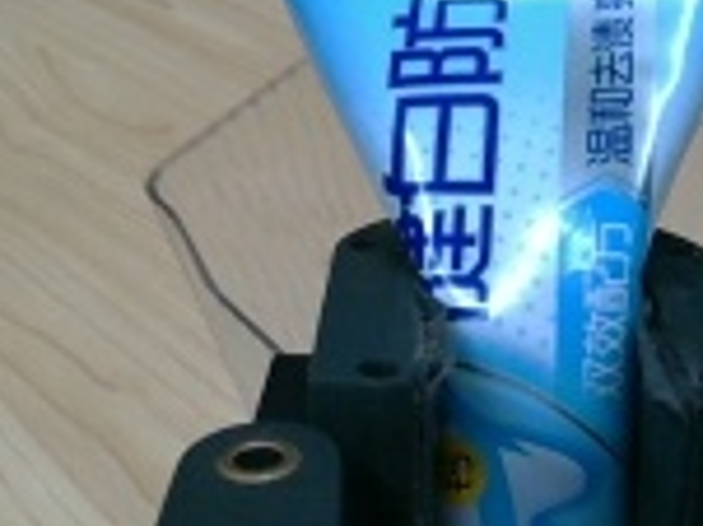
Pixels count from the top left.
The spot at pixel <547, 463> nearer to the lens than the spot at pixel <137, 379>? Reply YES or NO. YES.
As seen in the photo, which lies farther from the camera: the spot at pixel <533, 128> or the spot at pixel <253, 221>? The spot at pixel <253, 221>.
Work out how far the spot at pixel <412, 481> is from the camera's viewpoint. Round it. 8 centimeters.
Can you tell how far the spot at pixel <249, 34> is from the camera? Round it. 46 centimeters.
How long would a straight line from the spot at pixel <137, 379> to the spot at pixel <565, 519> be? Round it. 26 centimeters.
How far away from the viewer does the spot at pixel <565, 519> sit? Round it. 9 centimeters.
Distance, the spot at pixel <533, 128> to the spot at pixel <249, 34>? Round it. 38 centimeters.
